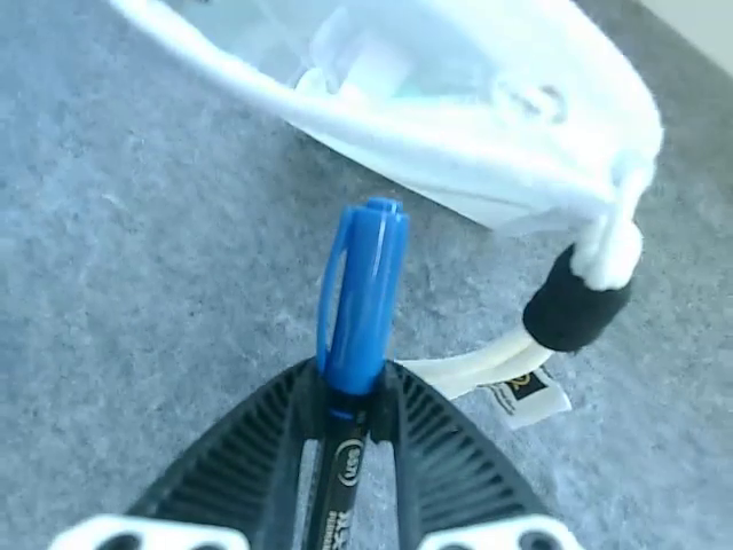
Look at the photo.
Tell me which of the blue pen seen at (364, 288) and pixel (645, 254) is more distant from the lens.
Looks like pixel (645, 254).

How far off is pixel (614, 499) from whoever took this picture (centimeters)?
Depth: 23.4 centimeters.

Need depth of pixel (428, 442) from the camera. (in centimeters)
Maybe 9.7 centimeters.

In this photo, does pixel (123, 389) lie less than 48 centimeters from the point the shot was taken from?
yep

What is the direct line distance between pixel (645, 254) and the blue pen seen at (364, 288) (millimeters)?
That's roughly 238 millimeters.

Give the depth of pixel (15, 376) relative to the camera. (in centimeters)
It's 21.4 centimeters away.

